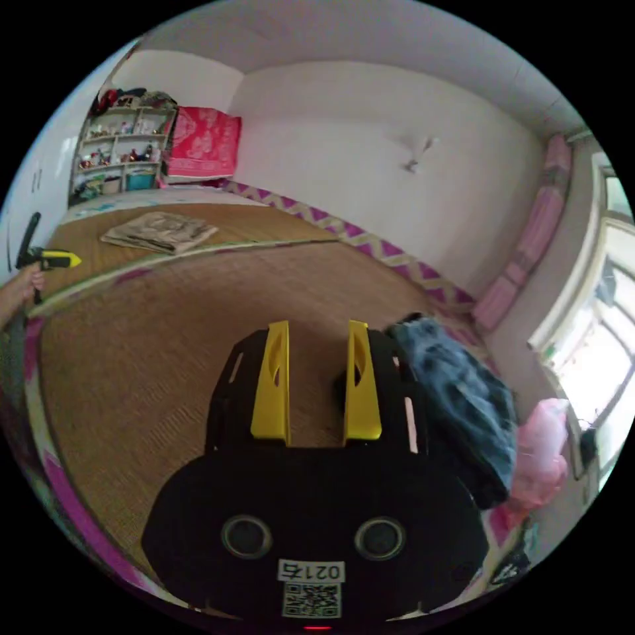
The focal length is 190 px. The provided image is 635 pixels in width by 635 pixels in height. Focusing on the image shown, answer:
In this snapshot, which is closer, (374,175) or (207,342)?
(207,342)

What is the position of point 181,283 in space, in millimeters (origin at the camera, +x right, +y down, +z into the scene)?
(-390, -114, 450)

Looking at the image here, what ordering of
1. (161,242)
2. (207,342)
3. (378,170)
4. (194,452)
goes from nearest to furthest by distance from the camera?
(194,452) → (207,342) → (161,242) → (378,170)

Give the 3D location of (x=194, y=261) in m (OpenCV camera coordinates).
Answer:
(-0.428, -0.214, 0.549)

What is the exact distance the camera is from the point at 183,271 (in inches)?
19.25

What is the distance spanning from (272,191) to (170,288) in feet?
6.432

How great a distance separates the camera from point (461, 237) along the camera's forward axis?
123.1 cm

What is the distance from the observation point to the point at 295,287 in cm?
66.2

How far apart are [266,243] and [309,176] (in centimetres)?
129.2

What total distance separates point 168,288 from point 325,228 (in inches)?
64.04

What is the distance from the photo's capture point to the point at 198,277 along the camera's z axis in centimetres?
50.0

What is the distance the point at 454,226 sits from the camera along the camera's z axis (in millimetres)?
1225

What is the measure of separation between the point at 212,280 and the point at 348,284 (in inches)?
23.28

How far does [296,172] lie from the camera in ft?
5.239

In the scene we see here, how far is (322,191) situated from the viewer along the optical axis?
158.8 centimetres

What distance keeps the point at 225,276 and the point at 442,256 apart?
5.459ft

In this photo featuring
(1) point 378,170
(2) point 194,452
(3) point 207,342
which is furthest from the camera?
(1) point 378,170

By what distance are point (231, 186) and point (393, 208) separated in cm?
207.0

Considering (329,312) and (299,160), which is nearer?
(329,312)

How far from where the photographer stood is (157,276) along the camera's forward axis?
1.391ft

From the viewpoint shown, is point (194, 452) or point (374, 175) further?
point (374, 175)

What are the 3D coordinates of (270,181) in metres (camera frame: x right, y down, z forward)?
(-0.541, -1.615, 1.749)

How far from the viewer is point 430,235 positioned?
1351mm
